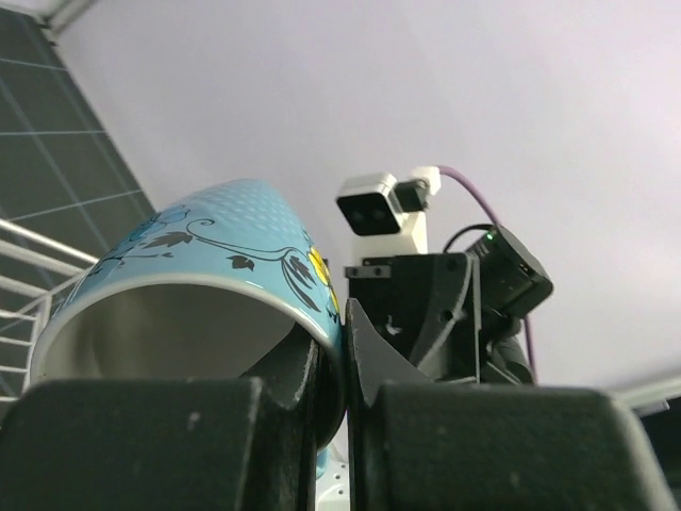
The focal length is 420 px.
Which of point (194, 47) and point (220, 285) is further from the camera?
point (194, 47)

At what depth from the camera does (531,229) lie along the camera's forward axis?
2.208ft

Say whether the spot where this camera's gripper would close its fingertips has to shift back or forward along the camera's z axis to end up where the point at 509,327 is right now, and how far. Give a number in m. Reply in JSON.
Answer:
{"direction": "forward", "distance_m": 0.193}

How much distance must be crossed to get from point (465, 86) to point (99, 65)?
2.009 ft

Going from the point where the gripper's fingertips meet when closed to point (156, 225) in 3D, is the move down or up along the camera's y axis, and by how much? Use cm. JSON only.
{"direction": "up", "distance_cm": 2.8}

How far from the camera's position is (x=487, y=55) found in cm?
60.3

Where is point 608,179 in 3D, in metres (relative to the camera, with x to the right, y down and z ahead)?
(0.405, -0.119, 0.628)

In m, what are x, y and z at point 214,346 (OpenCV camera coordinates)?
(-0.049, 0.034, 0.161)

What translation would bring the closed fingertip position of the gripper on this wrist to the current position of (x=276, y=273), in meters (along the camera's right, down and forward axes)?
(-0.014, -0.014, -0.039)

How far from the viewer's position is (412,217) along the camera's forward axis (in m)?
0.309

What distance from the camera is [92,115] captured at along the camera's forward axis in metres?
0.669

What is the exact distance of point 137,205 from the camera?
67.6cm

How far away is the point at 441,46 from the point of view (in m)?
0.610

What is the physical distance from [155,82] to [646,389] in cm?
99.1

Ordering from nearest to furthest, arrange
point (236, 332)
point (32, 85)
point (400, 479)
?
point (400, 479), point (236, 332), point (32, 85)

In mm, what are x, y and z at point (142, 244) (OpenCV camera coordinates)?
(-53, -4, 111)

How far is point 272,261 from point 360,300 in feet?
0.686

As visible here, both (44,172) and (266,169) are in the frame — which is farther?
(266,169)

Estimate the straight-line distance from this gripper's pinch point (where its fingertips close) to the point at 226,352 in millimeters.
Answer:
47

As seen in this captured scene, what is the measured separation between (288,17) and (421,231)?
0.493 m

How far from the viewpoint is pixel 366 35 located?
0.624 metres

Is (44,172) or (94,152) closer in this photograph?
(44,172)

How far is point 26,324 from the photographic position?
0.446 meters

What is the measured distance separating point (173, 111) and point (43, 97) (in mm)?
187

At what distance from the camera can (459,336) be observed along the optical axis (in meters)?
0.257

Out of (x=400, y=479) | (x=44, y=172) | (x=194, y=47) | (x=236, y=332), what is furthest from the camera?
(x=194, y=47)

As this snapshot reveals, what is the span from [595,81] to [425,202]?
1.509 ft
